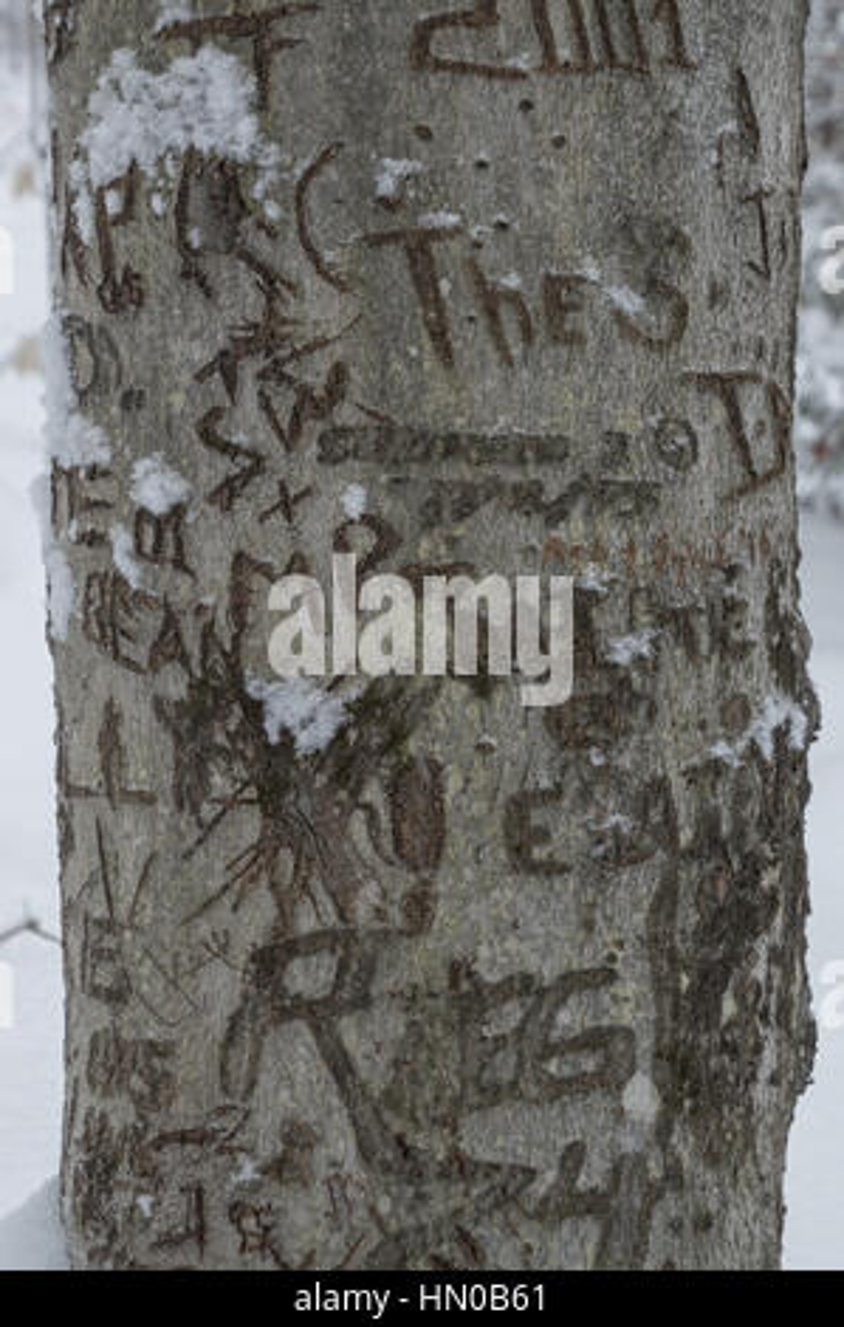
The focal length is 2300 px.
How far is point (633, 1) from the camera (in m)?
1.401
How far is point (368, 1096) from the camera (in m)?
1.417
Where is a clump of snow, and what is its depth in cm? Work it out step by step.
Pixel: (170, 122)
Edge pixels: (80, 142), (255, 103)
Apparent span = √((255 - 80)² + (142 - 103)²) = 179 px
Physical span ≈ 11.0 cm
Distance = focal length · physical span / apparent span = 2300 · 11.0 / 179 = 141.3 cm
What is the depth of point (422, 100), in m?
1.375
